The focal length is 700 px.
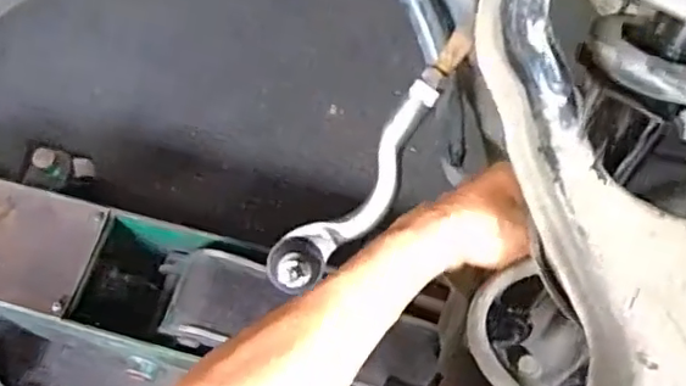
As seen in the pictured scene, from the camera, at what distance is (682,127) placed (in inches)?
15.21

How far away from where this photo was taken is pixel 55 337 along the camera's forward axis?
32.87 inches

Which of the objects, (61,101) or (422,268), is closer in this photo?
(422,268)

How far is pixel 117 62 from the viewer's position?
1170 millimetres

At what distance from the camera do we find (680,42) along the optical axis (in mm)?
386

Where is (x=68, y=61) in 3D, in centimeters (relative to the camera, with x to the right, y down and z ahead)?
(-45.8, -21.7, 114.7)

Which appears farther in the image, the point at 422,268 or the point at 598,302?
the point at 422,268

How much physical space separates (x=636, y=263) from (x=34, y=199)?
707 mm

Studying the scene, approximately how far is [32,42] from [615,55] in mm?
985

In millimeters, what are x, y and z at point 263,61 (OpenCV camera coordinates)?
(-132, -212, 1146)

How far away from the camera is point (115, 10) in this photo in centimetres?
114.0

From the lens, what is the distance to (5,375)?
31.88 inches

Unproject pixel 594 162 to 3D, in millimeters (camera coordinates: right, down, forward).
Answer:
(121, -14, 351)

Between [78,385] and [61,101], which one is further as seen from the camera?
[61,101]

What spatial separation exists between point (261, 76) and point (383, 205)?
63.5 centimetres

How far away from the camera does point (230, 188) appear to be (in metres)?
1.135

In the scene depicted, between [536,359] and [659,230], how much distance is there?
0.818 ft

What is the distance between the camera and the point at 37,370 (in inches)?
32.42

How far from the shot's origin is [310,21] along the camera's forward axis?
44.52 inches

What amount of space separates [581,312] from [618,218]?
54 millimetres

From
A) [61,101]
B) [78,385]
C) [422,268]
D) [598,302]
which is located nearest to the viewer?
[598,302]

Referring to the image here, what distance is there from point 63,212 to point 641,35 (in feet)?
2.188

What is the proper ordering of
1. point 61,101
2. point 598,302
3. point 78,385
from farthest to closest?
point 61,101
point 78,385
point 598,302
